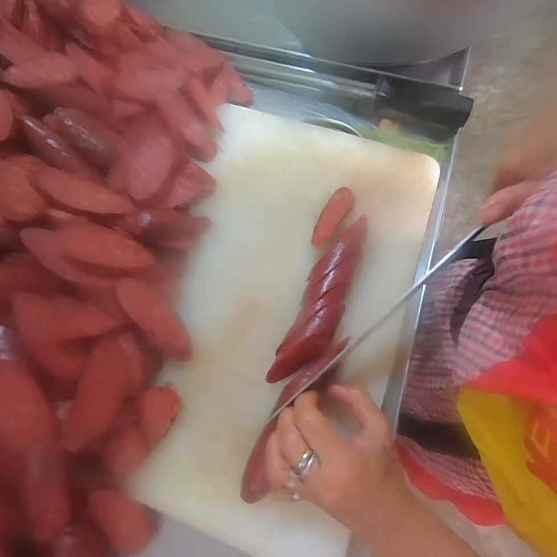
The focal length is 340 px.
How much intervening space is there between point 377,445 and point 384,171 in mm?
299

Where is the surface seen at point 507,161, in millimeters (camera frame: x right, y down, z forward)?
(181, -92, 268)

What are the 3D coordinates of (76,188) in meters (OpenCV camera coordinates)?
(-0.196, -0.087, 0.330)

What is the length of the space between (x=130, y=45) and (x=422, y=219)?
0.407 metres

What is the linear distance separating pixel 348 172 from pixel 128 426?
1.146ft

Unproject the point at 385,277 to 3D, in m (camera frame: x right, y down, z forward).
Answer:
(0.114, -0.001, 0.361)

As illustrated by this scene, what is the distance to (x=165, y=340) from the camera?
32.2cm

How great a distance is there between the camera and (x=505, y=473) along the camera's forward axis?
0.246m

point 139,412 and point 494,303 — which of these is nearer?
point 494,303

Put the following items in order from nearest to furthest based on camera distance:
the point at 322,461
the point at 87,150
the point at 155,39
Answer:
the point at 322,461, the point at 87,150, the point at 155,39

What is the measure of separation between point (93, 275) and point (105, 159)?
0.132 m

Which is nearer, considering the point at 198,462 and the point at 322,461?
the point at 322,461

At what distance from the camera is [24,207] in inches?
11.80

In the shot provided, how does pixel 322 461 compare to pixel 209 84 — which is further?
pixel 209 84

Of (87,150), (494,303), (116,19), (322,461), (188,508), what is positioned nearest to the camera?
(322,461)

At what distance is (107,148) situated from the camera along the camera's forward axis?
1.179 ft

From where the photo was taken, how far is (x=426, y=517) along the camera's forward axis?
258mm

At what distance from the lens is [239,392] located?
326mm

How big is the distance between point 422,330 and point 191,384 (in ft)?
0.821

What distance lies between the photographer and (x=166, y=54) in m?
0.430

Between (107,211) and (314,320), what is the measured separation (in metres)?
0.227

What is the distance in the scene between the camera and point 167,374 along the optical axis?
32.8cm

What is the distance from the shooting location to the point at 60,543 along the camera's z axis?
0.270 m
